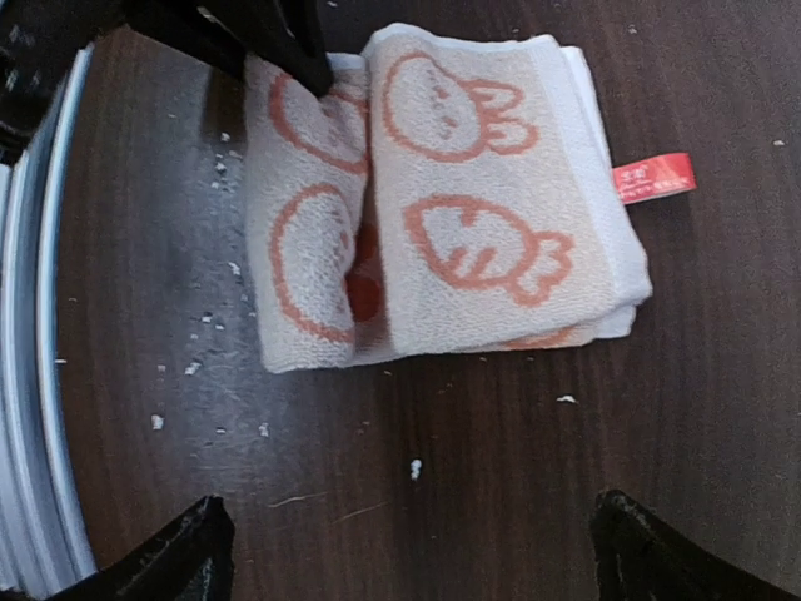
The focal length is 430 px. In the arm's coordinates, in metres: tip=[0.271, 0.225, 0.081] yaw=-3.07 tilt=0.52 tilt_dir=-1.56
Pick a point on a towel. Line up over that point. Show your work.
Towel: at (484, 238)
Going straight down, the gripper lands at: (406, 451)
Offset right in the picture ≈ 0.028 m
Offset up in the picture ≈ 0.080 m
Picture right, in the arm's axes = (cos(yaw), sin(yaw)) = (cos(-3.07), sin(-3.07)) = (-0.997, -0.072)
Picture up, in the arm's axes = (-sin(yaw), cos(yaw)) = (0.072, -0.997)
Move = offset right · picture right + offset up · picture up = 0.028 · (-0.997, -0.072) + 0.080 · (0.072, -0.997) = (-0.022, -0.082) m
Goal = tip + move = (0.271, 0.225) + (-0.022, -0.082) = (0.249, 0.143) m
Distance to move = √((-0.022)² + (-0.082)²) = 0.085 m
Lined up to begin with (within 0.02 m)? 0.085 ≥ 0.02, so no
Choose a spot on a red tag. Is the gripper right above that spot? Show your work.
Red tag: at (660, 175)
Going straight down, the gripper lands at: (406, 451)
Offset right in the picture ≈ 0.103 m
Offset up in the picture ≈ 0.107 m
Picture right, in the arm's axes = (cos(yaw), sin(yaw)) = (cos(-3.07), sin(-3.07)) = (-0.997, -0.072)
Picture up, in the arm's axes = (-sin(yaw), cos(yaw)) = (0.072, -0.997)
Move = offset right · picture right + offset up · picture up = 0.103 · (-0.997, -0.072) + 0.107 · (0.072, -0.997) = (-0.095, -0.114) m
Goal = tip + move = (0.271, 0.225) + (-0.095, -0.114) = (0.176, 0.111) m
Distance to move = √((-0.095)² + (-0.114)²) = 0.148 m
Lined up (within 0.02 m)? 0.148 ≥ 0.02, so no
